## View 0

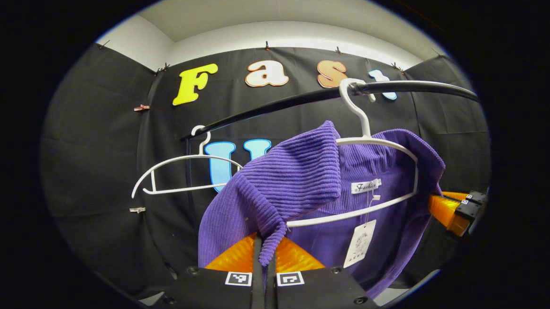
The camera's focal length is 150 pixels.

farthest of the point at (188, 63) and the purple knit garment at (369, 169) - the point at (188, 63)
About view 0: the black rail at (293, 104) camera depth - 21.9 cm
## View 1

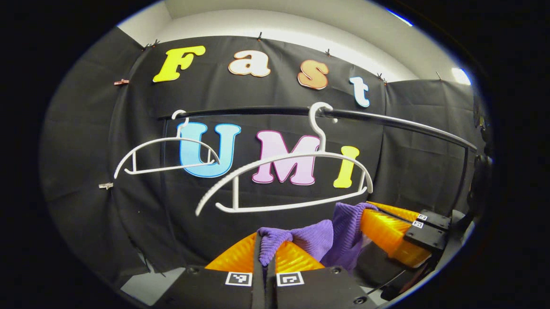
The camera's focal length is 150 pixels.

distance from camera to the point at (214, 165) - 72.4 cm
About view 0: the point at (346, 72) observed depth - 75.5 cm
